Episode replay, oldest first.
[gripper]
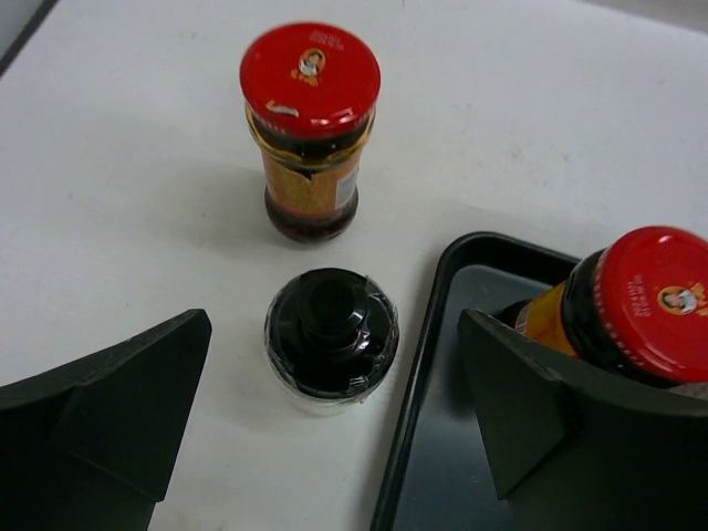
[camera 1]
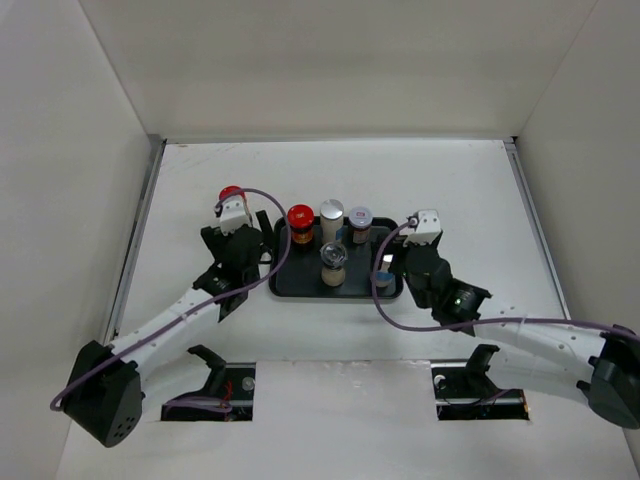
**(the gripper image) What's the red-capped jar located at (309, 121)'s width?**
60mm wide.

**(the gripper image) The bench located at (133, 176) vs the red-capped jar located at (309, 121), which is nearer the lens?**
Pretty sure it's the red-capped jar.

